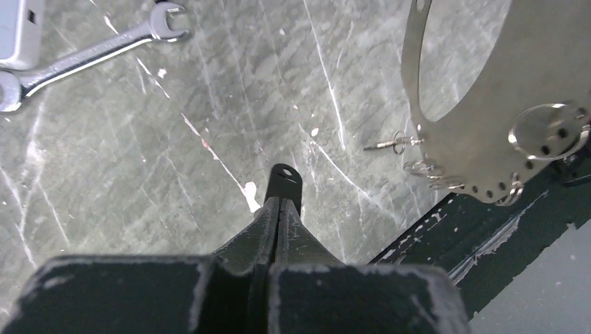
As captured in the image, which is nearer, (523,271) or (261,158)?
(261,158)

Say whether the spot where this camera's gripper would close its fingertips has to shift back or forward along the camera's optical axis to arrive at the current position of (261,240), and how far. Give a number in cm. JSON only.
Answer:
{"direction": "back", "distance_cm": 5.8}

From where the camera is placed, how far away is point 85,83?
247 mm

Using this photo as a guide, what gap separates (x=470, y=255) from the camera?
30.8 cm

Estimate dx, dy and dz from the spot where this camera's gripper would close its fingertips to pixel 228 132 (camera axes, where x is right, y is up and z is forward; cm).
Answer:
(-5.2, 5.0, 11.8)

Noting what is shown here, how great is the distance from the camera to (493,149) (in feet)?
0.457

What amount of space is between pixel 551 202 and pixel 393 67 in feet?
0.745

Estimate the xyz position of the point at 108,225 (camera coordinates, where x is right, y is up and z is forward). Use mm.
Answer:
(-159, -48, 255)

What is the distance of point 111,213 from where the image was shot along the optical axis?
25.5cm

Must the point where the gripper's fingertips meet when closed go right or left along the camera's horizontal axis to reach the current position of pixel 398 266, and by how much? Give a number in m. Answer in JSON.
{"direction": "right", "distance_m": 0.018}

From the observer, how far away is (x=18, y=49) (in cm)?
22.1

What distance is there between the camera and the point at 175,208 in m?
0.263

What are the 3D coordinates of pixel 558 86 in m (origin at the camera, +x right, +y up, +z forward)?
(0.096, 0.030, 0.109)

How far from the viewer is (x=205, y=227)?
0.880 ft

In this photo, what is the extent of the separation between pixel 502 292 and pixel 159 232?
0.351 metres

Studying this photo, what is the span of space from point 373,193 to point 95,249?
253 mm

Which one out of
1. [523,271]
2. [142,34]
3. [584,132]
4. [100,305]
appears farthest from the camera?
[523,271]

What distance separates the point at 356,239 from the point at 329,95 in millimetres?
140

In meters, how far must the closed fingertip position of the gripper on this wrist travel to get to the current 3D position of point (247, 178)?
0.128

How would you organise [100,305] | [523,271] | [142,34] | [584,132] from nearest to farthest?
[100,305] → [584,132] → [142,34] → [523,271]

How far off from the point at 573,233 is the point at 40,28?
0.549 meters

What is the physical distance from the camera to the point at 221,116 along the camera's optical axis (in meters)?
0.266

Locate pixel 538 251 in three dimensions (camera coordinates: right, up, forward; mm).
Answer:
(262, -89, 320)

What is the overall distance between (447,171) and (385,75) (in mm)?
148

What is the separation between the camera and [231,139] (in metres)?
0.268

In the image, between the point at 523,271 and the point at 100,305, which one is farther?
the point at 523,271

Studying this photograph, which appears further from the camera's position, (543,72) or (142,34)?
(142,34)
